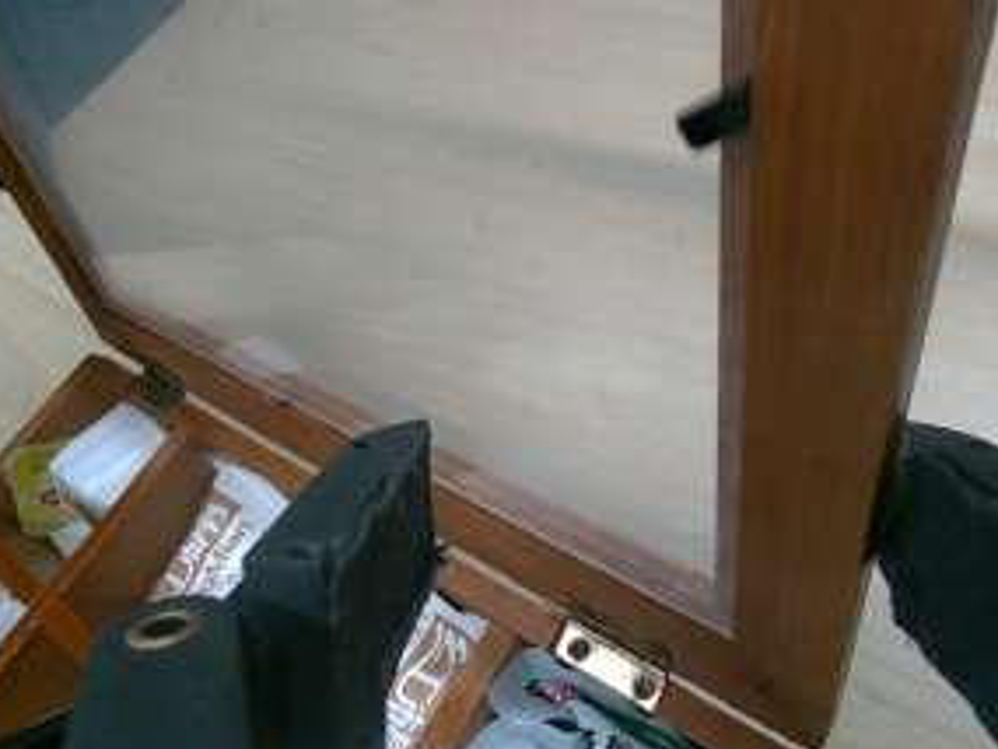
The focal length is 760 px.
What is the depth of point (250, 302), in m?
0.18
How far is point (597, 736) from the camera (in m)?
0.15
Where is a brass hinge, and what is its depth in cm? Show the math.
Pixel: (611, 652)
Opposite edges: (564, 626), (664, 684)
Apparent span = √((664 - 564)² + (684 - 626)²) = 116 px
Real span ≈ 2.4 cm
Distance from the camera = focal length · real span / apparent span = 760 · 2.4 / 116 = 15.7 cm
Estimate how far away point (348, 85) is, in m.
0.10
